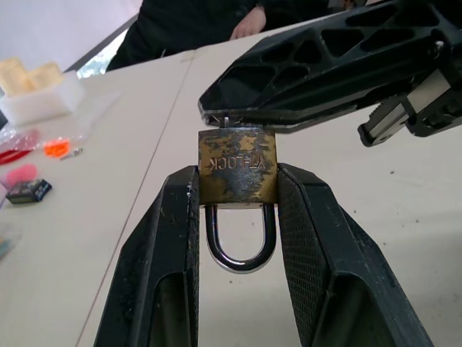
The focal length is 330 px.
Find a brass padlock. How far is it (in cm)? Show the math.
Position in the image: (238, 161)
Endpoints: (199, 165), (276, 165)
Size in pixels = 276 - 199 = 77 px
True size ~ 2.2 cm
Distance from the camera = focal length * true size / size in pixels = 330 * 2.2 / 77 = 9.4 cm
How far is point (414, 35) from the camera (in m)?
0.092
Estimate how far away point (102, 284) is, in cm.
25.5
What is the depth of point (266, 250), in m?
0.100
